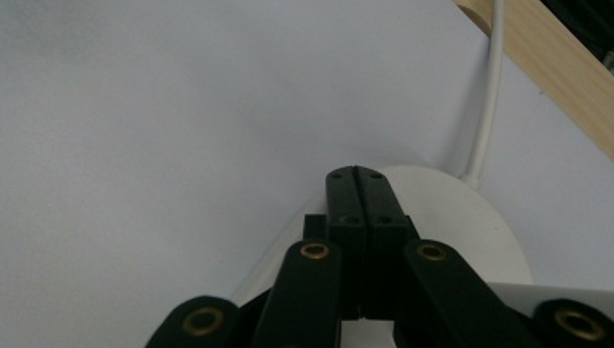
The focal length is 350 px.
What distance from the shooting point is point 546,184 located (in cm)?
18.7

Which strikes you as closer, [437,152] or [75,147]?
[75,147]

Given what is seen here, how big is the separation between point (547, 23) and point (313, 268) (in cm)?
26.5

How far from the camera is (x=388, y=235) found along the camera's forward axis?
0.077m

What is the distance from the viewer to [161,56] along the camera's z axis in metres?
0.143

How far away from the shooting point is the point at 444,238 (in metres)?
0.130

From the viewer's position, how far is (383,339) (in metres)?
0.089

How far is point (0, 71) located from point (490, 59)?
0.740 feet

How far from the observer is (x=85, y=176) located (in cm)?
12.5

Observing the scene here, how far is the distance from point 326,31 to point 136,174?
10.8cm

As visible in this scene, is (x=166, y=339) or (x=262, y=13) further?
(x=262, y=13)

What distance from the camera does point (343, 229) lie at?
0.255 ft

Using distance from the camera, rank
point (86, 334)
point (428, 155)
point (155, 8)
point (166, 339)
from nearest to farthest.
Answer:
point (166, 339) → point (86, 334) → point (155, 8) → point (428, 155)

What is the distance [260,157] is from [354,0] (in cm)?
10.0

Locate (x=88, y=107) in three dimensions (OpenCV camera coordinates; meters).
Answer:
(-0.082, -0.025, 0.131)

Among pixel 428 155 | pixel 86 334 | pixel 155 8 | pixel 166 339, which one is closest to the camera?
pixel 166 339

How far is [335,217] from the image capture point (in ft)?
0.265

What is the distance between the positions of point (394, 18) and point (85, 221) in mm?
171

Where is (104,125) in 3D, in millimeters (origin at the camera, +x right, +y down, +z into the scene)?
(-76, -18, 131)

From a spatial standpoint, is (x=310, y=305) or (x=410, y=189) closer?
(x=310, y=305)

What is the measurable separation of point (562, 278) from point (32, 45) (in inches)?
10.24

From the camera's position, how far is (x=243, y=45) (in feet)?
0.507

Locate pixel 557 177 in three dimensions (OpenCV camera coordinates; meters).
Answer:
(0.141, 0.002, 0.190)
